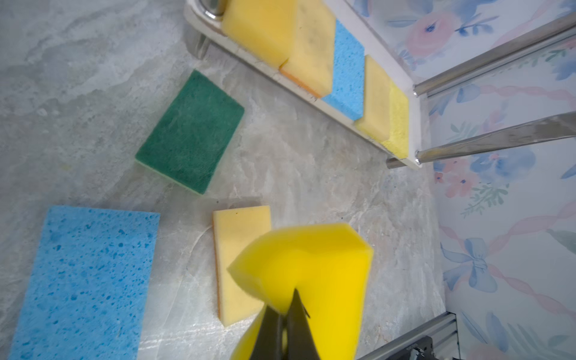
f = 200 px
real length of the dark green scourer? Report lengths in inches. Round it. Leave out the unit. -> 5
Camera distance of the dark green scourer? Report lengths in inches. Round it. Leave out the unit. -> 9
